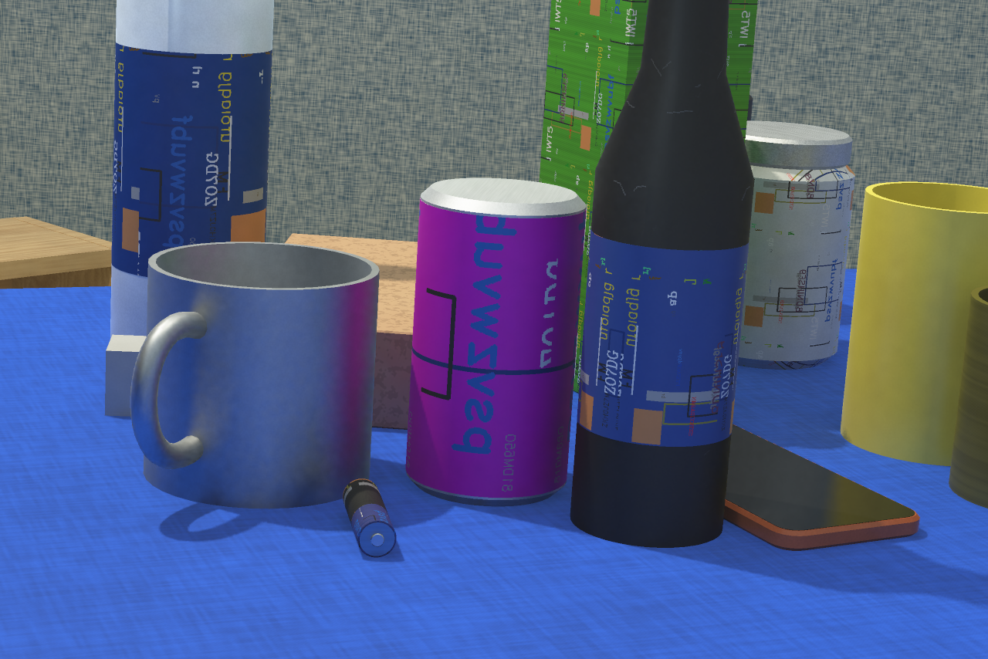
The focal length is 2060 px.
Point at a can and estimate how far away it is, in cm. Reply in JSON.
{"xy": [494, 339], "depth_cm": 79.6}
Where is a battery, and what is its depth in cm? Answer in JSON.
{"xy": [369, 518], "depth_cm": 75.0}
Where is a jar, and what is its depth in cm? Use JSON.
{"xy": [796, 244], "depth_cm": 104.2}
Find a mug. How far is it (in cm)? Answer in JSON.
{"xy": [256, 373], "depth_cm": 78.3}
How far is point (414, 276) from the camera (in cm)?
101.8
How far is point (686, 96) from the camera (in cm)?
75.2
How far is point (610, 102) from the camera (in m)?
0.950
